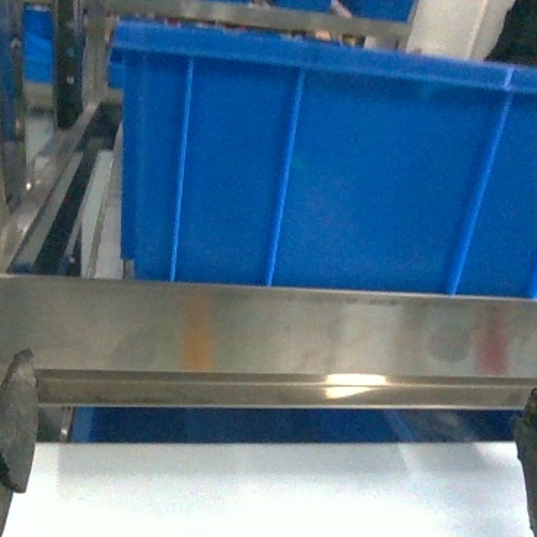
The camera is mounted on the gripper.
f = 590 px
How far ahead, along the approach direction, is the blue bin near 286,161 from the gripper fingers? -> about 28.5 centimetres
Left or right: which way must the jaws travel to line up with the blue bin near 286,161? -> right
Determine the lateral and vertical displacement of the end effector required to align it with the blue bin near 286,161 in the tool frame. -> right: 3.6 centimetres, down: 5.1 centimetres
